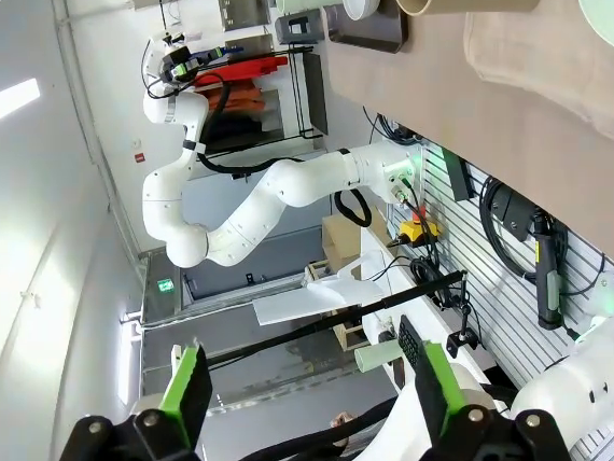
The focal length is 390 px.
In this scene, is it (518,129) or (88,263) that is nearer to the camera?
(518,129)

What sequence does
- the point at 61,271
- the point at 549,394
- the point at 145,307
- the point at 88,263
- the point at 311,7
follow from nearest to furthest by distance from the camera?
the point at 549,394, the point at 311,7, the point at 61,271, the point at 88,263, the point at 145,307

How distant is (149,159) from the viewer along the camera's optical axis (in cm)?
399.1

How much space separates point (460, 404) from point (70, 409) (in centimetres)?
272.3

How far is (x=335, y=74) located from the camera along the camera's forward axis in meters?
1.080

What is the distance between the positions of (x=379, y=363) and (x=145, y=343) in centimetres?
284.3

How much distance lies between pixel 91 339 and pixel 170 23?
2.935 meters

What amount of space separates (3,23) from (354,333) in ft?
12.182

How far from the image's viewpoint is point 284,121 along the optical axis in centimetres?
438.9

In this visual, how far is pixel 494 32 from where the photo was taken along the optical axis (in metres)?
0.421

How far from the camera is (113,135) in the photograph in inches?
147.58

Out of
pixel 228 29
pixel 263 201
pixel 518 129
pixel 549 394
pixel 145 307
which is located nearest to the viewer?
pixel 549 394

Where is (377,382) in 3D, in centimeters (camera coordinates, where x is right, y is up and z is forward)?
(58.6, -125.8, 303.5)

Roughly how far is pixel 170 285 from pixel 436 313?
3.580 m

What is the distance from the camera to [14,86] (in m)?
2.125

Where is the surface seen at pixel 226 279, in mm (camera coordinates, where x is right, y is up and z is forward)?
(-927, -562, 4424)

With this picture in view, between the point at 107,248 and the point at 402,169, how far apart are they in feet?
11.203

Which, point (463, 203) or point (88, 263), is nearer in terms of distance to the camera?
point (463, 203)

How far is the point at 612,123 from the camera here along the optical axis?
0.994ft

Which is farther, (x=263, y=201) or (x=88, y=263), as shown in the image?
(x=88, y=263)

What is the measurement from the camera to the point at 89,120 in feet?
11.501

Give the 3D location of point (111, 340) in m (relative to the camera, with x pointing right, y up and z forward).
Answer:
(-1.736, -0.964, 3.075)

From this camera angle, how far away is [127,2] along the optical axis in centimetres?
304.2
